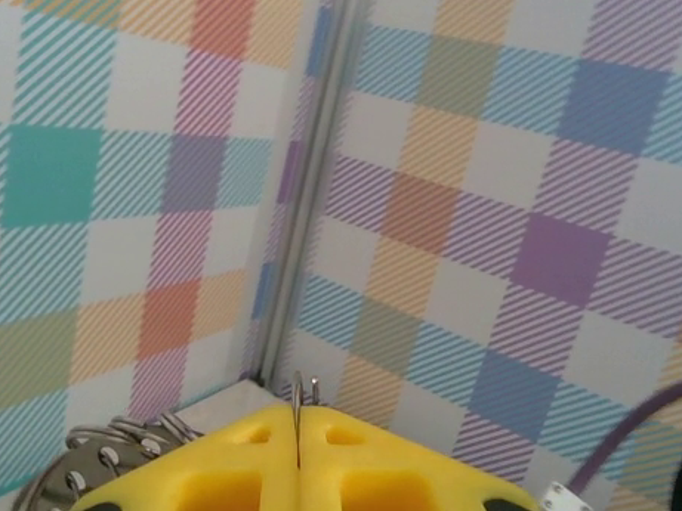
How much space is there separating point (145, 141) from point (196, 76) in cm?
8.9

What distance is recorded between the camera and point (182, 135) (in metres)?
0.593

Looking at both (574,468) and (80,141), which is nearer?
(80,141)

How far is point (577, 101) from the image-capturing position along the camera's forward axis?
649 millimetres

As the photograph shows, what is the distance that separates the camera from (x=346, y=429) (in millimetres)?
84

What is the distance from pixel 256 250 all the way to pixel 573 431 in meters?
0.444

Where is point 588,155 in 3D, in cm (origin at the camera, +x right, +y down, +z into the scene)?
(27.0, -11.0, 65.2)

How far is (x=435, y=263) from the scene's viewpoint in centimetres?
75.4

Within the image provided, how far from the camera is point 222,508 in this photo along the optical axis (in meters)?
0.074

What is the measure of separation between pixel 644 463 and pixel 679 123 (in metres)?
0.365

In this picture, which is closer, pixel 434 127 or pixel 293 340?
pixel 434 127

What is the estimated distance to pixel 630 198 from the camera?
63.9 cm

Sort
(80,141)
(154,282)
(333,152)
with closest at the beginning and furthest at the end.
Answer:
(80,141) → (154,282) → (333,152)

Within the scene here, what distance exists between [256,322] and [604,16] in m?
0.583

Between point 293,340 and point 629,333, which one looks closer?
point 629,333

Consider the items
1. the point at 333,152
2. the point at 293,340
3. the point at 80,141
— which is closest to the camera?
the point at 80,141

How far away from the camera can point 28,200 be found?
0.466 meters

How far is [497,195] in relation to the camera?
70.6cm

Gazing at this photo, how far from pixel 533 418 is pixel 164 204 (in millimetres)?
496

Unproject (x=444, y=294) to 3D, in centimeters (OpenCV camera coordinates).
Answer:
(13.0, 4.9, 75.3)

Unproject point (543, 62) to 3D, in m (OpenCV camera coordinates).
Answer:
(0.228, -0.218, 0.660)

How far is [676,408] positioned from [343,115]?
1.686 feet

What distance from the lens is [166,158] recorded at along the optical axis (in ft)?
1.921
